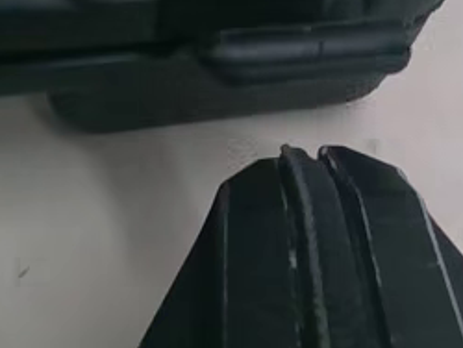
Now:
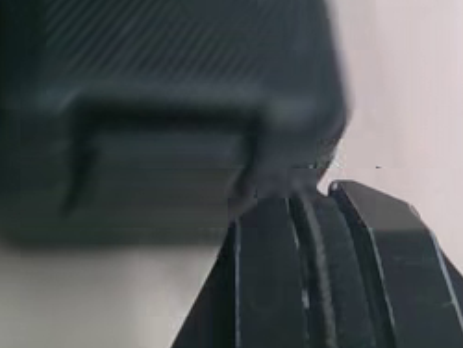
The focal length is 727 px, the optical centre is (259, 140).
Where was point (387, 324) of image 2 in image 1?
on the gripper
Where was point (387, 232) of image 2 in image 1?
on the gripper
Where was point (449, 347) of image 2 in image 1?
on the gripper
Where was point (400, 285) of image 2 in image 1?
on the gripper
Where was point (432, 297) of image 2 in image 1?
on the gripper
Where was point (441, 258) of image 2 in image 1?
on the gripper
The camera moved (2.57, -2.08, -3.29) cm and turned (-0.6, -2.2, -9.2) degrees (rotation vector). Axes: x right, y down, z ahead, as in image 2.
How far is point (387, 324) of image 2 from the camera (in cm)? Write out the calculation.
Same point in image 1: it moves with the camera, so can't triangulate
Estimated depth ≈ 6.4 cm
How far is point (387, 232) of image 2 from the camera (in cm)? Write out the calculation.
Same point in image 1: it moves with the camera, so can't triangulate
Estimated depth ≈ 7.3 cm
